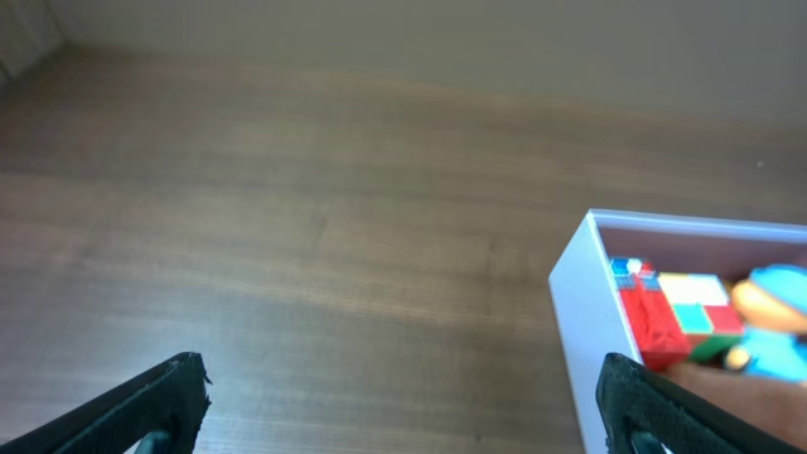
[request] How much left-right adjustment before the fingers are lined up with the blue cap? [m] Tell me briefly.
[reply] From here, 0.278m to the right.
[request] camera to the blue cap distance pls
[m] Tell me briefly.
[reply] Somewhere near 0.298m.
